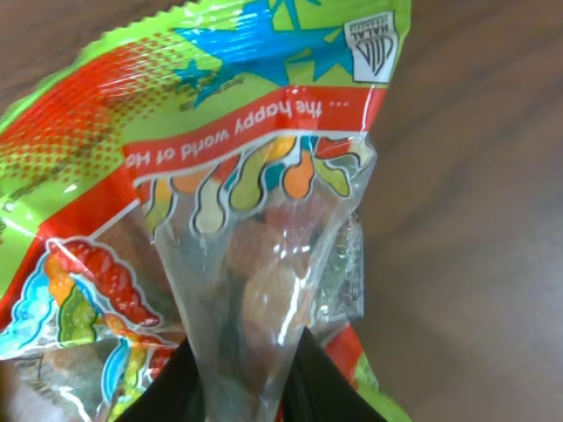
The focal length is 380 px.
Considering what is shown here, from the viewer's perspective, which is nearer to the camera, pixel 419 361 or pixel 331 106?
pixel 331 106

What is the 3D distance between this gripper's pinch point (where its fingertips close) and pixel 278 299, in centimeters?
1.5

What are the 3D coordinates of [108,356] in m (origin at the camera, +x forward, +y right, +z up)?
(0.109, -0.052, -0.044)

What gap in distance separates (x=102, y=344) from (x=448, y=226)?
0.380 feet

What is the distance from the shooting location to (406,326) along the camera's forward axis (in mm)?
131

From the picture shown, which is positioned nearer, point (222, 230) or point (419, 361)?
point (222, 230)

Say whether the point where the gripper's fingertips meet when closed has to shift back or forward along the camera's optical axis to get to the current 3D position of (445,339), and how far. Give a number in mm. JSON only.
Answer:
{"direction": "forward", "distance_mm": 38}

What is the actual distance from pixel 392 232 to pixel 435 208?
16 mm

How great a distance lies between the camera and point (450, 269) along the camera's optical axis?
131 millimetres

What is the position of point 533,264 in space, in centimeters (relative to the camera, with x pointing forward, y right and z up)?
(13.5, 8.3, -1.8)

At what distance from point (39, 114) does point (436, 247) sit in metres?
0.131

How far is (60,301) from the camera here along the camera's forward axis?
103mm

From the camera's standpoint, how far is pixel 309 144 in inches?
4.21

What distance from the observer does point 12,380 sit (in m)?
0.118

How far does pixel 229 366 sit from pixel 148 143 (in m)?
0.063

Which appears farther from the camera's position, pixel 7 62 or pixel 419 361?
pixel 419 361

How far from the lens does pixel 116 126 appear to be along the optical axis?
0.108 meters

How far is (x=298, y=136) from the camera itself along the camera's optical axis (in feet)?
0.348

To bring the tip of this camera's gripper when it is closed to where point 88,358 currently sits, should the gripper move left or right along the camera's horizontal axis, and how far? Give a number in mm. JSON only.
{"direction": "left", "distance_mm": 48}

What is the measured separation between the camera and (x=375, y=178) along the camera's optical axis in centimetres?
12.6

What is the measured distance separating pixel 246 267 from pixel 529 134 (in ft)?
0.339

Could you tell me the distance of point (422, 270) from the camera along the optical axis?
130 mm

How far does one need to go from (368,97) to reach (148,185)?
0.069 m

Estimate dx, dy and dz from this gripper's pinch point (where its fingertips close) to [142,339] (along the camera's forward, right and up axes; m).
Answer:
(0.011, -0.030, -0.002)

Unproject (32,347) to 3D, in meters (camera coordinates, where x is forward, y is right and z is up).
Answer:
(0.102, -0.071, -0.039)
